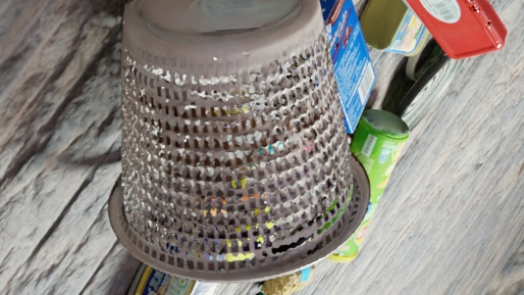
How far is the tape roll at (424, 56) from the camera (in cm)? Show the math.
Opposite edges: (405, 75), (438, 44)
Actual size parallel to the image plane ≈ 6.4 cm
Apparent size = √((438 − 405)² + (75 − 44)²) = 45 px
Focal length ≈ 940 px
Depth = focal length × actual size / apparent size = 940 × 6.4 / 45 = 133.7 cm
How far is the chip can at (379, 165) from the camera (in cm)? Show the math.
Opposite edges: (392, 112), (329, 259)
Actual size parallel to the image plane ≈ 22.1 cm
Apparent size = √((392 − 329)² + (259 − 112)²) = 160 px
Depth = focal length × actual size / apparent size = 940 × 22.1 / 160 = 129.8 cm
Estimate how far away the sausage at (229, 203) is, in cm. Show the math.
Opposite edges: (199, 207), (270, 205)
Actual size parallel to the image plane ≈ 7.9 cm
Apparent size = √((270 − 199)² + (207 − 205)²) = 71 px
Depth = focal length × actual size / apparent size = 940 × 7.9 / 71 = 104.6 cm
